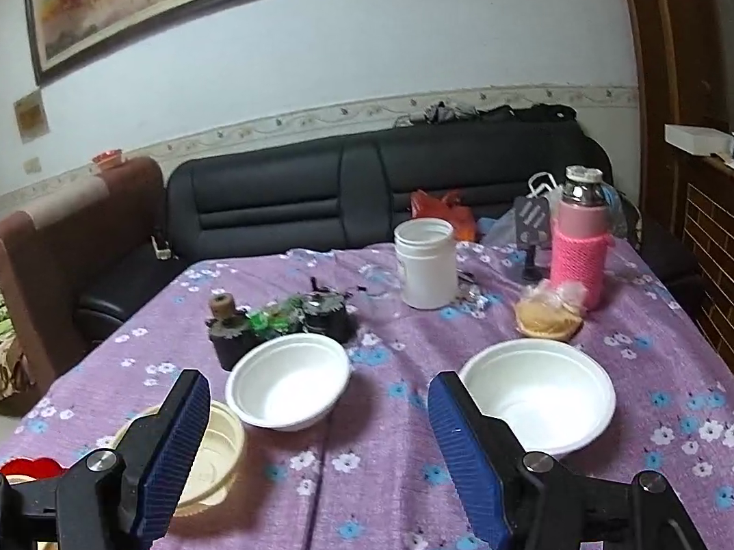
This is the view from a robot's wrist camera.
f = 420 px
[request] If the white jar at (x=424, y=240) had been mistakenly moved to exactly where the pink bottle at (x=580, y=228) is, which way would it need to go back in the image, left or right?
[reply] left
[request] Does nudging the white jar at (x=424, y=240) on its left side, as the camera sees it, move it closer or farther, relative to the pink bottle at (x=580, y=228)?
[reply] closer
